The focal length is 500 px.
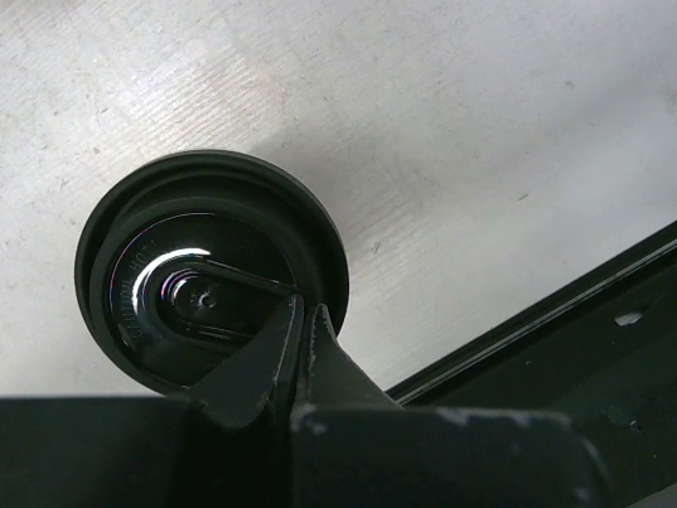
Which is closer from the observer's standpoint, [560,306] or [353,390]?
[353,390]

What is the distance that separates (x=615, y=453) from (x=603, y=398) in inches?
1.53

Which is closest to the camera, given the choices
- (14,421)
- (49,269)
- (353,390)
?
(14,421)

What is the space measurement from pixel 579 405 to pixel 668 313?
0.071m

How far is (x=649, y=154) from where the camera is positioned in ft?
0.833

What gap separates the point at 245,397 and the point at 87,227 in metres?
0.102

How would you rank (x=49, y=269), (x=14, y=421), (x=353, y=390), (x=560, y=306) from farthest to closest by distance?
1. (x=560, y=306)
2. (x=49, y=269)
3. (x=353, y=390)
4. (x=14, y=421)

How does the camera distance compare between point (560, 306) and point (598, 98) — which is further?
point (560, 306)

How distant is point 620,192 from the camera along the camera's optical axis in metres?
0.258

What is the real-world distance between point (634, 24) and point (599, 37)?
0.67 inches

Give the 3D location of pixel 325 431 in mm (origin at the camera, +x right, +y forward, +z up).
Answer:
(-1, 32, -12)

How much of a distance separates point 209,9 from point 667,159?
0.778 ft

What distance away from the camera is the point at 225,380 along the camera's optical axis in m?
0.085

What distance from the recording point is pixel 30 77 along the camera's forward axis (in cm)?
22.8

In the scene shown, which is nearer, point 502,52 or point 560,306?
point 502,52

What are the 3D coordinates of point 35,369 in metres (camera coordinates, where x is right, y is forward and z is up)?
(-0.168, 0.267, -0.065)

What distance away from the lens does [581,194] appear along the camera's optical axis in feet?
0.845

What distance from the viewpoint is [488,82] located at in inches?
9.47

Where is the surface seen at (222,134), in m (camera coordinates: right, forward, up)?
(-0.057, 0.240, 0.058)

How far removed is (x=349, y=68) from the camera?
236 mm

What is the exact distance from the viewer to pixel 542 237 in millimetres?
263

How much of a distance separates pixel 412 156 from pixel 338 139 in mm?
38

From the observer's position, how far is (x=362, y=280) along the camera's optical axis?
26.4 centimetres
